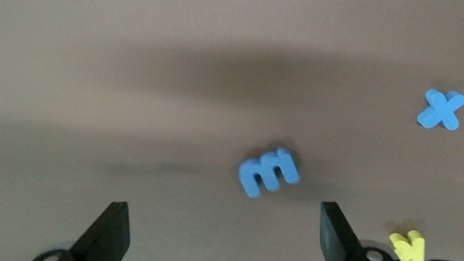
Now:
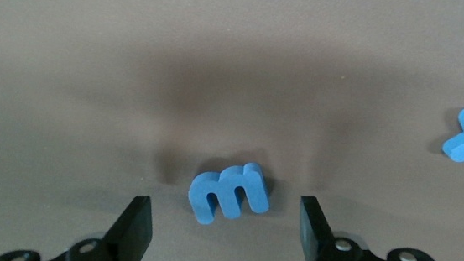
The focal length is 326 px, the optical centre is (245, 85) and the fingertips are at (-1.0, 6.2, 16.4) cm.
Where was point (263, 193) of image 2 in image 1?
[294, 169]
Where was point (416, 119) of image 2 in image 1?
[396, 101]
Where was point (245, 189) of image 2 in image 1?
[280, 167]
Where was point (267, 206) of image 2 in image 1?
[298, 178]
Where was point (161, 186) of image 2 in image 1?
[217, 173]
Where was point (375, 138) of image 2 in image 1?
[369, 118]
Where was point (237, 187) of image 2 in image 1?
[274, 167]
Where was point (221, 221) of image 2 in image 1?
[266, 194]
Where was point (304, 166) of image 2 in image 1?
[321, 145]
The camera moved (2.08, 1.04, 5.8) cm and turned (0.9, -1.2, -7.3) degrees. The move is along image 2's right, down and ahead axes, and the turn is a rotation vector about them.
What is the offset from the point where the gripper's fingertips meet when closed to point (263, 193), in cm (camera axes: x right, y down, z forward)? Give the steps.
In image 1: (294, 169)
Lens distortion: small
Corrected for the turn = (294, 169) rotated by (-0.9, 1.2, 7.3) degrees = (290, 181)
Shift in x = 290 - 263 = 27 px
Pixels from centre = 290 - 245 = 45 px
Depth = (focal length * move right - pixels from centre * move ahead) / shift = (326 * 2.08 - 45 * 5.8) / 27 = (678.08 - 261) / 27 = 417.08 / 27 = 15.4 cm
Right of the camera = (x - centre x) * depth / focal length = (263 - 245) * 15.4 / 326 = 0.9 cm
Down from the camera = (y - centre y) * depth / focal length = (193 - 85) * 15.4 / 326 = 5.1 cm
Offset = (right, down, depth) - fingertips = (0.9, 5.1, 15.4) - (-1.0, 6.2, 16.4) = (1.9, -1.1, -1.0) cm
Would closing now pinch that exact spot? maybe
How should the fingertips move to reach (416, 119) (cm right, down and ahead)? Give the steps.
In image 1: (396, 101)
Lens distortion: small
Corrected for the turn = (396, 101) rotated by (-0.9, 1.2, 7.3) degrees = (401, 126)
Shift in x = 401 - 416 = -15 px
Pixels from centre = 401 - 245 = 156 px
Depth = (focal length * move right - pixels from centre * move ahead) / shift = (326 * 2.08 - 156 * 5.8) / (-15) = (678.08 - 904.8) / (-15) = -226.72 / (-15) = 15.1 cm
Right of the camera = (x - centre x) * depth / focal length = (416 - 245) * 15.1 / 326 = 7.9 cm
Down from the camera = (y - centre y) * depth / focal length = (119 - 85) * 15.1 / 326 = 1.6 cm
Offset = (right, down, depth) - fingertips = (7.9, 1.6, 15.1) - (-1.0, 6.2, 16.4) = (8.9, -4.6, -1.3) cm
Would closing now pinch that exact spot? no
